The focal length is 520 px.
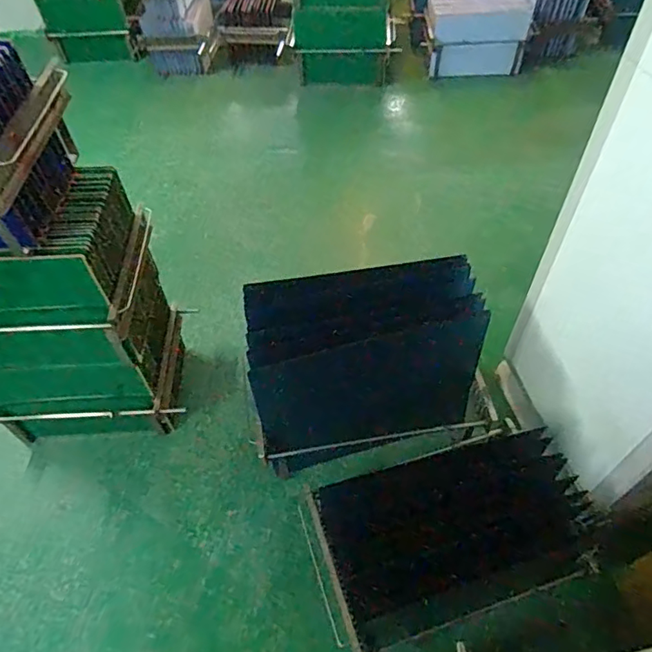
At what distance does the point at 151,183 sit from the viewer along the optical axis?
268.9 centimetres

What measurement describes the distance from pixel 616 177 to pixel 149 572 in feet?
5.270

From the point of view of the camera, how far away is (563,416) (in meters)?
1.554

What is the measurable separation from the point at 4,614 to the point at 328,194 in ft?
7.254

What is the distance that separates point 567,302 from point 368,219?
133.2 centimetres

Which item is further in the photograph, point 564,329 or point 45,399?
point 45,399

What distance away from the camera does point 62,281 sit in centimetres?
143.4

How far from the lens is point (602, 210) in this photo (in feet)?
3.921

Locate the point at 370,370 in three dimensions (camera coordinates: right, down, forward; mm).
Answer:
(138, 136, 1596)

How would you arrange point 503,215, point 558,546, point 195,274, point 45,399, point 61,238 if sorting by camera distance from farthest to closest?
point 503,215
point 195,274
point 45,399
point 558,546
point 61,238

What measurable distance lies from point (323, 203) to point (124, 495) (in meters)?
1.711

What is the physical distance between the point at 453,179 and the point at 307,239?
0.908m

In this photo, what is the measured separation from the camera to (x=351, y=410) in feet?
5.310

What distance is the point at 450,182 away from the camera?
9.026ft

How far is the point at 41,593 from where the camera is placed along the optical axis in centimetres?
150.0

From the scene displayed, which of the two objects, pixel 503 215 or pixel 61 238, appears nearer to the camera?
pixel 61 238

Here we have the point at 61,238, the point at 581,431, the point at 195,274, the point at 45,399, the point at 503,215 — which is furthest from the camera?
the point at 503,215

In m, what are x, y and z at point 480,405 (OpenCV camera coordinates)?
(0.482, 0.247, 1.608)

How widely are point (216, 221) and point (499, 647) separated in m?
2.058

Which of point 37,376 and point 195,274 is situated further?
point 195,274

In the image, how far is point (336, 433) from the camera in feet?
5.358

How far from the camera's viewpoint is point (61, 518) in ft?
5.345

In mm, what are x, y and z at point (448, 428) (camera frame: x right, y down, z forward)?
(381, 319, 1605)
